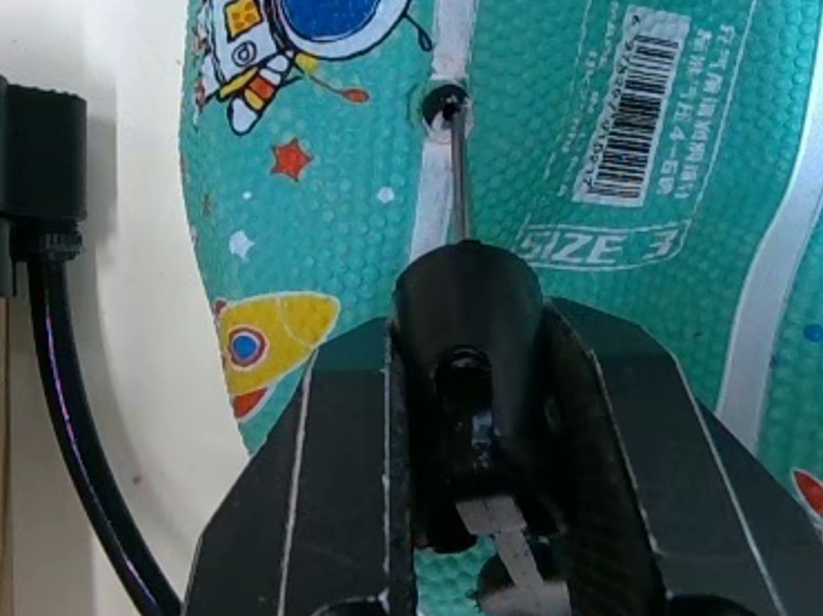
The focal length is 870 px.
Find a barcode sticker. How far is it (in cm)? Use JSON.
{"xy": [617, 165], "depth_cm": 12.5}
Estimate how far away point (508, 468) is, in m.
0.08
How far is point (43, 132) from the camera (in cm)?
15.3
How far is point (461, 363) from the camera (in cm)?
8.5
